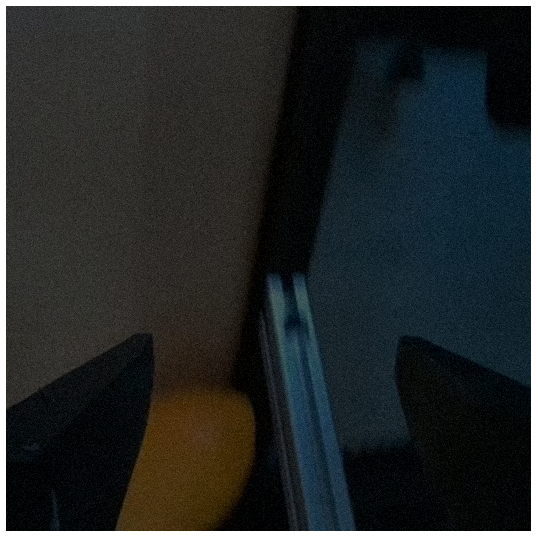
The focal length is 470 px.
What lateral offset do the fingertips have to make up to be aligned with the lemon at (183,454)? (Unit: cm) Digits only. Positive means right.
-2.5
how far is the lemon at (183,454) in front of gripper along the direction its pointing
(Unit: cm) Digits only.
6.2
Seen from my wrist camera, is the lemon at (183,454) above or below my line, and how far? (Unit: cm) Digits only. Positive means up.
-8.3
